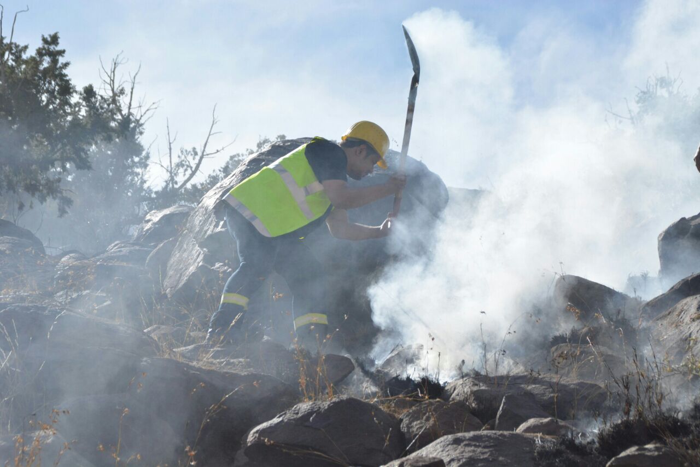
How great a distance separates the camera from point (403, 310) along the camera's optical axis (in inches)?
294

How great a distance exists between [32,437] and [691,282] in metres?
5.81

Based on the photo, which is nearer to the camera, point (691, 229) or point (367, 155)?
point (367, 155)

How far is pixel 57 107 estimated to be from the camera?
15.9 meters

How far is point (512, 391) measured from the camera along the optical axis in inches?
151

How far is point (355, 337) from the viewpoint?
7445mm

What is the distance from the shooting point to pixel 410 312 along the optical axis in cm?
738

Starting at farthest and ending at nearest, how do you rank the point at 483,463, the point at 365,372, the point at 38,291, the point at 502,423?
the point at 38,291
the point at 365,372
the point at 502,423
the point at 483,463

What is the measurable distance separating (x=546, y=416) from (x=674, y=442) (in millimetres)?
1181

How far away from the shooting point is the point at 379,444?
303 centimetres

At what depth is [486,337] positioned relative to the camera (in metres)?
6.74

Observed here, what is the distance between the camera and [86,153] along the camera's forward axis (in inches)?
651

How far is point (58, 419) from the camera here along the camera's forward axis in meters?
3.14

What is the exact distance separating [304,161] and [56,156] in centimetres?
1398

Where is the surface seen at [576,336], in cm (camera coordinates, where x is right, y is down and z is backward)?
(219, 100, -603)

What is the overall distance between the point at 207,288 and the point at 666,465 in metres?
5.61

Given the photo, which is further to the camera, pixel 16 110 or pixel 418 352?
pixel 16 110

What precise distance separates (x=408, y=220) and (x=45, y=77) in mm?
11223

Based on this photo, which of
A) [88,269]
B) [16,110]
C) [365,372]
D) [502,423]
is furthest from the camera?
[16,110]

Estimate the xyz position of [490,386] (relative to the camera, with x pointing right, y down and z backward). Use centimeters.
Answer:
(92, 99, -405)

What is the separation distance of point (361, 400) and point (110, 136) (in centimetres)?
1593

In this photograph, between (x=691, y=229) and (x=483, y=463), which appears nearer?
(x=483, y=463)

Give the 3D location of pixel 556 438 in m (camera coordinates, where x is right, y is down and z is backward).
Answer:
(0.91, 0.90, -2.73)
